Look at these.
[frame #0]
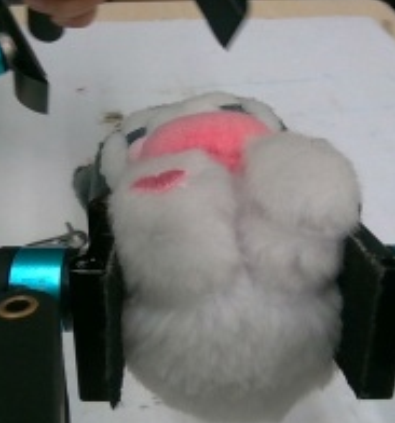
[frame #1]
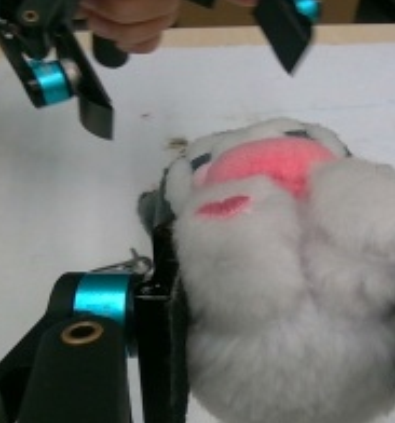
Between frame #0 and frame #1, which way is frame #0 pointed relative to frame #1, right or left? right
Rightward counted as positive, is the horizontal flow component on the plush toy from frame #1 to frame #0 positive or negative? negative
